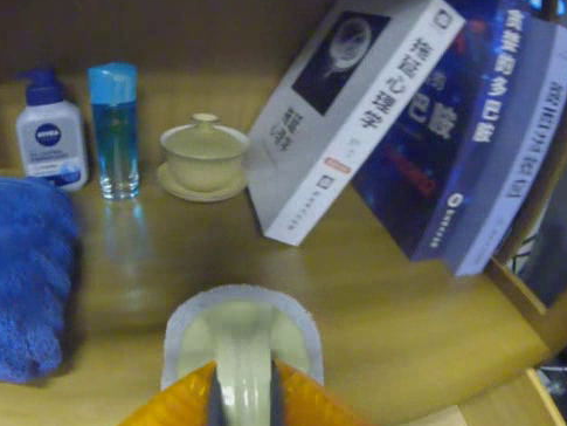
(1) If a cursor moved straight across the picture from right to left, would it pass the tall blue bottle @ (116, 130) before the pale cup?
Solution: No.
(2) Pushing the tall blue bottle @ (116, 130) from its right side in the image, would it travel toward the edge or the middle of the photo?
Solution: The edge.
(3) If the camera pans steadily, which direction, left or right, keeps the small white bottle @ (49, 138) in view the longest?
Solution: Left.
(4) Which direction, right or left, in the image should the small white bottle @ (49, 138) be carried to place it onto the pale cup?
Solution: Right.
